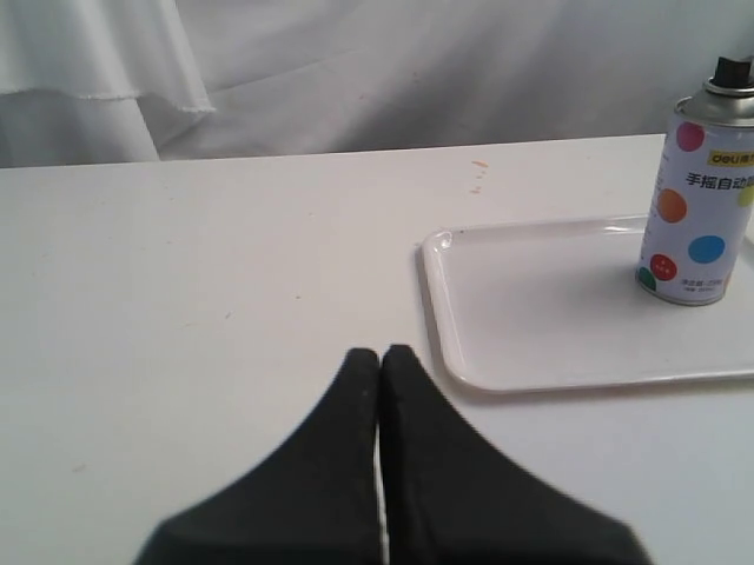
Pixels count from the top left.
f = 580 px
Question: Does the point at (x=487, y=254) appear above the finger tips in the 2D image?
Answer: yes

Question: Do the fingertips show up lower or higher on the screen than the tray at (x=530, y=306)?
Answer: lower

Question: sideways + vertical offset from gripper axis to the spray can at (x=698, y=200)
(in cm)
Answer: 20.9 centimeters right and 2.8 centimeters down

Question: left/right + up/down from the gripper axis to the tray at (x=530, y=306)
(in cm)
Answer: 11.4 centimeters right and 11.3 centimeters down

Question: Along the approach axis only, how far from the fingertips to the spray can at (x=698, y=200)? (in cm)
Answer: 26.8 centimeters

